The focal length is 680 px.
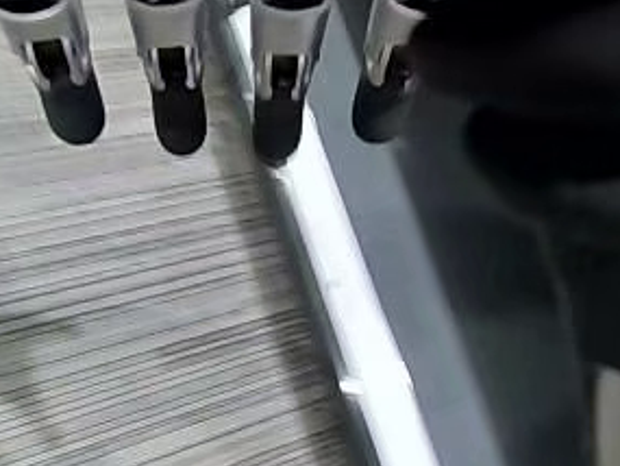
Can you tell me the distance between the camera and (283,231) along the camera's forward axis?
588 millimetres

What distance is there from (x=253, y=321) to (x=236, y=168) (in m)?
0.17

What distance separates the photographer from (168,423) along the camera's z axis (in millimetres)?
615

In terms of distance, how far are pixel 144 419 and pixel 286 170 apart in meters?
0.26

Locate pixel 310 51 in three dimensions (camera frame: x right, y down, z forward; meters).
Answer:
(0.000, -0.039, 0.153)

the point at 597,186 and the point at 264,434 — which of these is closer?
the point at 597,186

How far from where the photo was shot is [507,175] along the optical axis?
0.06 m

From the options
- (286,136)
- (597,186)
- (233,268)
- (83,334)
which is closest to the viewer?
(597,186)

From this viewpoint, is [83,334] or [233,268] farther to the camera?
[233,268]

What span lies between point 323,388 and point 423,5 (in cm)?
64.8

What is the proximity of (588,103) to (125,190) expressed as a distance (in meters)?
0.67

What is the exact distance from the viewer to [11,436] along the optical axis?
553 millimetres

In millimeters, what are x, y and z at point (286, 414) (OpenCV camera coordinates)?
(-24, 182, 669)

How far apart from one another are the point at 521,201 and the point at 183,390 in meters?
0.61

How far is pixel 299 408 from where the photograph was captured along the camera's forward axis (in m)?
0.68

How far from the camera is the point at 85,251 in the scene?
2.113 ft

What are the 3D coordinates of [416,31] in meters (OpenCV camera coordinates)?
(0.010, -0.019, 0.069)

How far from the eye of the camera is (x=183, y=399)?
63.0 cm

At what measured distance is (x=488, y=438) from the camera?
0.57m

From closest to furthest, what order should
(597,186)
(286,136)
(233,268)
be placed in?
(597,186) → (286,136) → (233,268)

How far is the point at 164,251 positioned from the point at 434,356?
286 millimetres

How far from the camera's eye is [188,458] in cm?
61.0

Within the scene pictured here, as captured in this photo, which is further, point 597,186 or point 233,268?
point 233,268
